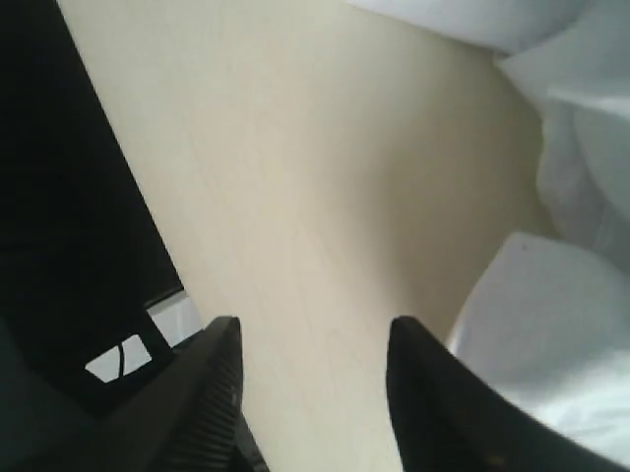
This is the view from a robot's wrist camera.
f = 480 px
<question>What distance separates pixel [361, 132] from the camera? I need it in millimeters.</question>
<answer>209 millimeters</answer>
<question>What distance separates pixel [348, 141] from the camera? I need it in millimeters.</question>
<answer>211 millimeters</answer>
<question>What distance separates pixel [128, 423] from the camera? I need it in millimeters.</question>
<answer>72 millimeters</answer>
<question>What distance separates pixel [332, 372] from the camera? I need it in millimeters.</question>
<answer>230 millimeters</answer>
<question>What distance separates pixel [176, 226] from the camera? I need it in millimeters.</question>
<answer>224 millimeters</answer>
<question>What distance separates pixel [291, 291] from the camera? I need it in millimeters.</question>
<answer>224 millimeters</answer>
